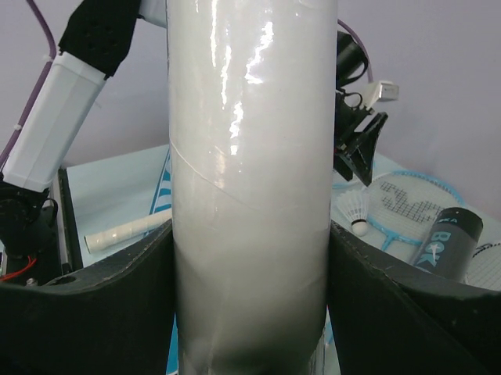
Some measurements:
(1) Want the white shuttlecock farther from the image centre? Push it from which side, right or left?
Solution: Left
(2) When the white shuttlecock and the white tube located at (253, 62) are slid together sideways, which edge of the white tube makes contact, right or left?
Solution: Right
(3) First claim: the white shuttlecock is closer to the camera than the white tube. Second claim: the white tube is closer to the camera than the white shuttlecock. Which should be rejected, the second claim or the first claim?
Solution: The first claim
(4) If this scene were split into depth-ordered layers for compositing, would the layer for the white tube sit below the layer for the white shuttlecock?
Solution: No
